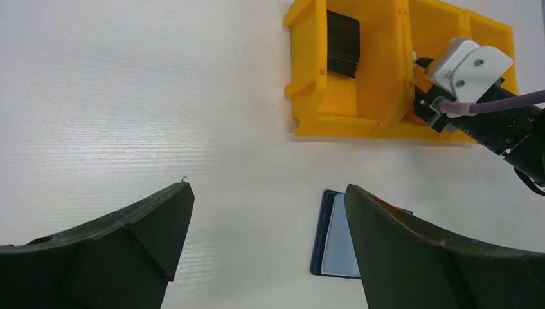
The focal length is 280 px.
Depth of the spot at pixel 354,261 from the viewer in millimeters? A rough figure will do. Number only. 352
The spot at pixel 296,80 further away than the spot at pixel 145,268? Yes
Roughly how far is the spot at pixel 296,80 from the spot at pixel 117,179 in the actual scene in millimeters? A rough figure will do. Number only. 205
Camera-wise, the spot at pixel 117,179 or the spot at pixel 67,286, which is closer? spot at pixel 67,286
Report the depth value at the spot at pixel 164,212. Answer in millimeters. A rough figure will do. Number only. 114
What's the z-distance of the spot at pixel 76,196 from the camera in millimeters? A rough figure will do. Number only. 241
